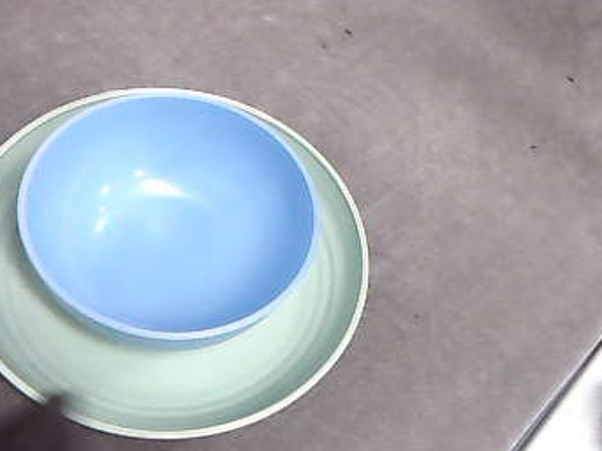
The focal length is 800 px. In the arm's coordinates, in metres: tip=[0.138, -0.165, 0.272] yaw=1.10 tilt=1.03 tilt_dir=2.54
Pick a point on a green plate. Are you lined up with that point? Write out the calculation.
Green plate: pixel (127, 386)
Going straight down, the gripper lands: below the picture
Offset right in the picture ≈ -0.051 m
Offset up in the picture ≈ 0.111 m
Picture right, in the arm's axes = (cos(yaw), sin(yaw)) = (cos(1.10), sin(1.10)) = (0.454, 0.891)
Picture up, in the arm's axes = (-sin(yaw), cos(yaw)) = (-0.891, 0.454)
Move = offset right × picture right + offset up × picture up = -0.051 × (0.454, 0.891) + 0.111 × (-0.891, 0.454) = (-0.122, 0.005) m
New position = tip + move = (0.138, -0.165) + (-0.122, 0.005) = (0.016, -0.160) m
Length of the move = √((-0.122)² + 0.005²) = 0.122 m
Lined up (within 0.02 m)? 0.122 ≥ 0.02, so no
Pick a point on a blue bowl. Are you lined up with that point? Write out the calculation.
Blue bowl: pixel (168, 214)
Going straight down, the gripper lands: below the picture
Offset right in the picture ≈ -0.045 m
Offset up in the picture ≈ 0.209 m
Picture right, in the arm's axes = (cos(yaw), sin(yaw)) = (cos(1.10), sin(1.10)) = (0.454, 0.891)
Picture up, in the arm's axes = (-sin(yaw), cos(yaw)) = (-0.891, 0.454)
Move = offset right × picture right + offset up × picture up = -0.045 × (0.454, 0.891) + 0.209 × (-0.891, 0.454) = (-0.207, 0.055) m
New position = tip + move = (0.138, -0.165) + (-0.207, 0.055) = (-0.069, -0.110) m
Length of the move = √((-0.207)² + 0.055²) = 0.214 m
Lined up (within 0.02 m)? 0.214 ≥ 0.02, so no
